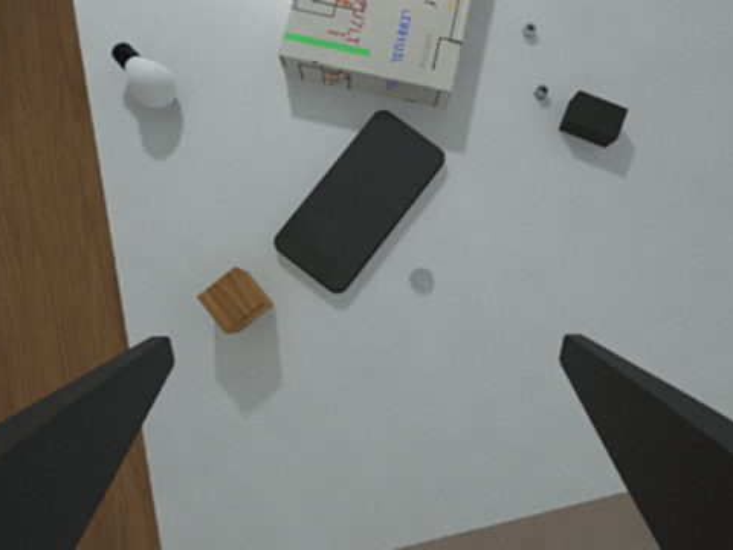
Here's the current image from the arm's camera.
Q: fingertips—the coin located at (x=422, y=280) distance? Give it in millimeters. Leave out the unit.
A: 200
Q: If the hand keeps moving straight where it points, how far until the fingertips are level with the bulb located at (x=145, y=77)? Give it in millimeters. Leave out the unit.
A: 231
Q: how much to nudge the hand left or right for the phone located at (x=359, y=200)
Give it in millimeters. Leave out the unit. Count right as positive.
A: -6
